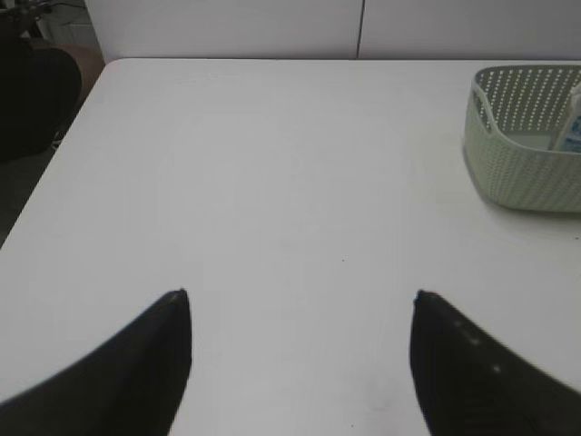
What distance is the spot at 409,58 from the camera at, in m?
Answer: 0.720 meters
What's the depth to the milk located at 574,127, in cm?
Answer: 44.1 centimeters
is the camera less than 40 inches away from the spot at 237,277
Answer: yes
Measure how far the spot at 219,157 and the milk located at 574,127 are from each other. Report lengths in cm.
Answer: 37.9 centimeters
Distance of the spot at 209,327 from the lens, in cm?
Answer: 38.8 centimeters
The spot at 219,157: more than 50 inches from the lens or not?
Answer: no
